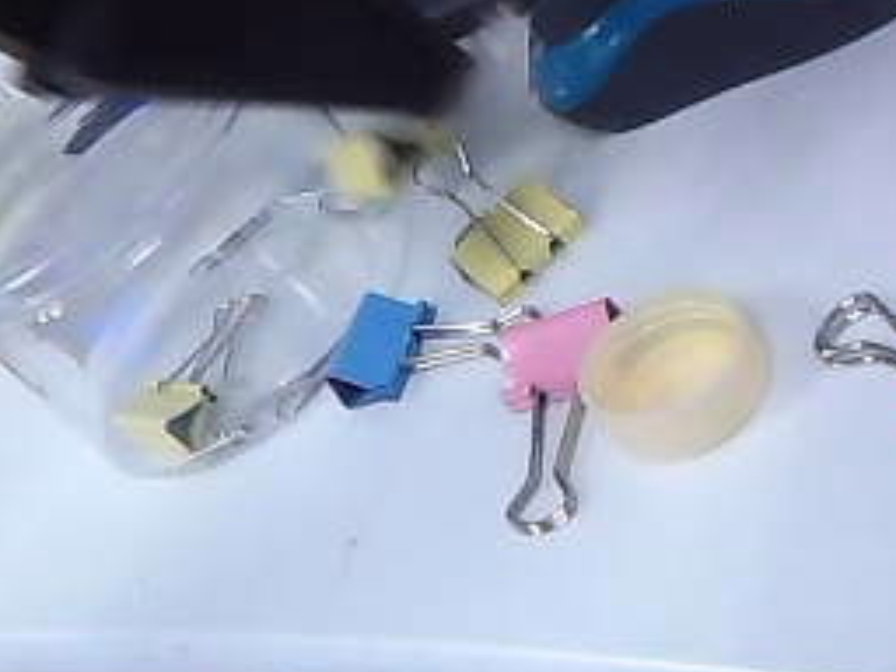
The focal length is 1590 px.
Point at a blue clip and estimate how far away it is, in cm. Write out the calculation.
Location: (372, 369)
Edges: (354, 406), (397, 299)
Size in pixels = √((397 - 354)² + (406 - 299)²) = 115 px
Real size ≈ 2.6 cm
Depth = focal length · real size / size in pixels = 1590 · 2.6 / 115 = 35.9 cm
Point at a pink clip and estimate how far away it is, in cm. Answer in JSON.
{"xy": [544, 351], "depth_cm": 31.3}
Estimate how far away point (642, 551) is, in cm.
27.5
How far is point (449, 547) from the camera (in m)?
0.31
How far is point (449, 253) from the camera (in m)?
0.37
